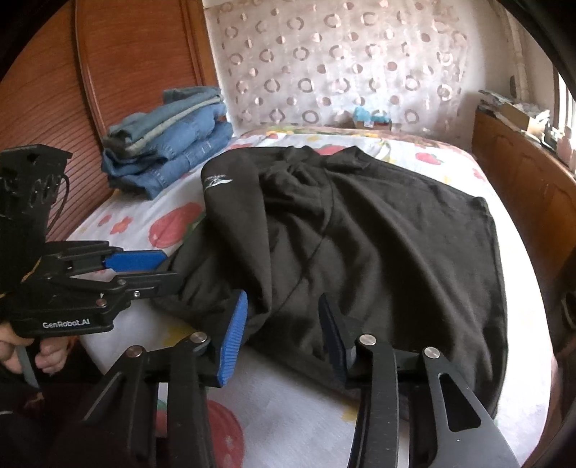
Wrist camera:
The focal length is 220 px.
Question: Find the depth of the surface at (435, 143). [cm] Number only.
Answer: 101

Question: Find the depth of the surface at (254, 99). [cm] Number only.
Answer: 184

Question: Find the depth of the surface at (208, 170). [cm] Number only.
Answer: 26

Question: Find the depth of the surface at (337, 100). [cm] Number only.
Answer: 164

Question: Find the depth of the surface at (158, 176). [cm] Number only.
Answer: 30

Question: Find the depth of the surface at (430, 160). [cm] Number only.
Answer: 28

